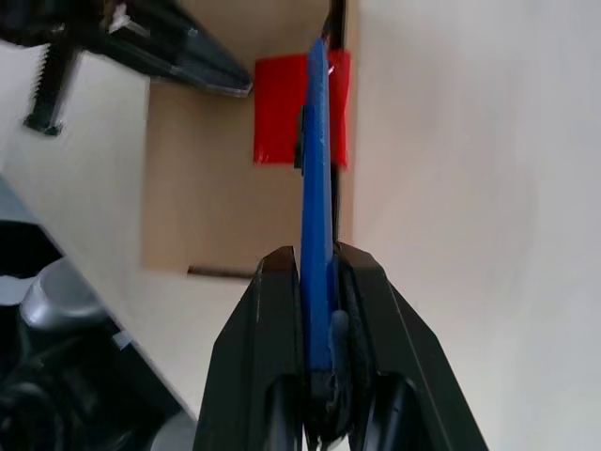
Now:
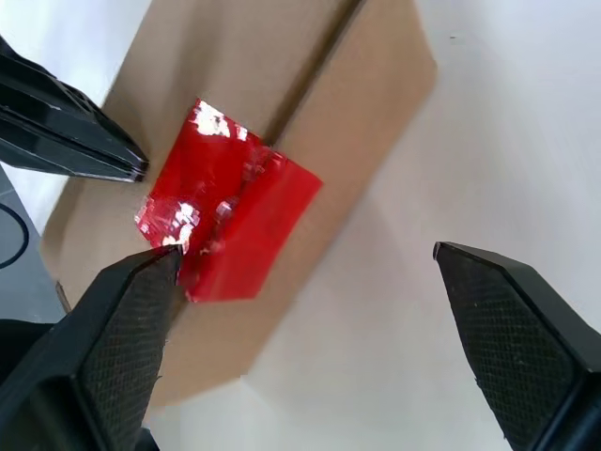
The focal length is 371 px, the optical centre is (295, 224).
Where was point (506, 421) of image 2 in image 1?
on the gripper
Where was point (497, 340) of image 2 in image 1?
on the gripper
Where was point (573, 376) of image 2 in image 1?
on the gripper
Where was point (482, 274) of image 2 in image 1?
on the gripper
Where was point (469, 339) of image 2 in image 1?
on the gripper
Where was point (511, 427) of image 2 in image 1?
on the gripper
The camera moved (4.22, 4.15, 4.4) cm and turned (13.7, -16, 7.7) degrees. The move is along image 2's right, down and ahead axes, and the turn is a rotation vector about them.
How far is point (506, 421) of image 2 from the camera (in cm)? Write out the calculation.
Match in image 1: it moves with the camera, so can't triangulate
Depth ≈ 7.1 cm
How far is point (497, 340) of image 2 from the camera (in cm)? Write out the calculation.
Match in image 1: it moves with the camera, so can't triangulate
Depth ≈ 7.5 cm
